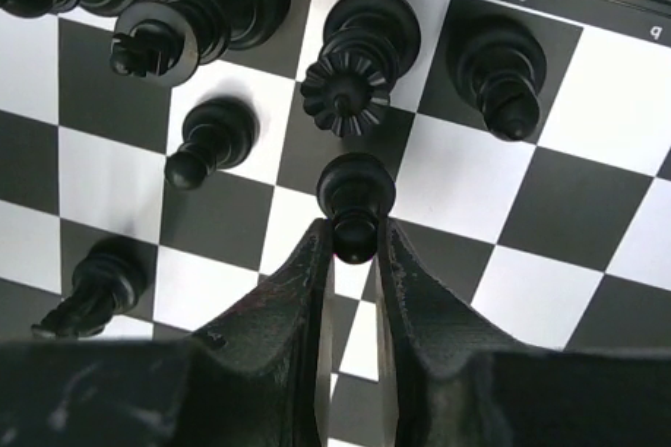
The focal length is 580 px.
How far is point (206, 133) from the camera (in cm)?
15.9
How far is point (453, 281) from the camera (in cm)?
18.7
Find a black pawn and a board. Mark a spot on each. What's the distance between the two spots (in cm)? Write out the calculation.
Black pawn: pixel (218, 132), depth ≈ 16.0 cm
Board: pixel (622, 228), depth ≈ 17.2 cm
Gap in the image plane ≈ 12.1 cm
Depth gap = 17.2 − 16.0 = 1.2 cm
Total distance = √(gap in the image plane² + depth gap²) = √(12.1² + 1.2²) = 12.2 cm
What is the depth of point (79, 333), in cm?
17.6
